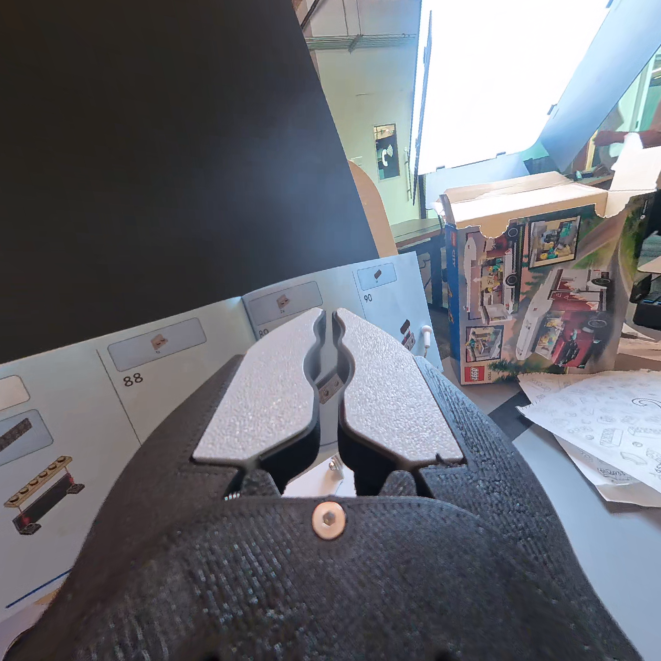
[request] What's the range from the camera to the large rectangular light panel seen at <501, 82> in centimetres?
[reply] 37.5 centimetres
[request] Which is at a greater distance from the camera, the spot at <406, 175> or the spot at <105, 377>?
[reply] the spot at <406, 175>
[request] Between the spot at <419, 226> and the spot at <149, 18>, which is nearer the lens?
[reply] the spot at <149, 18>
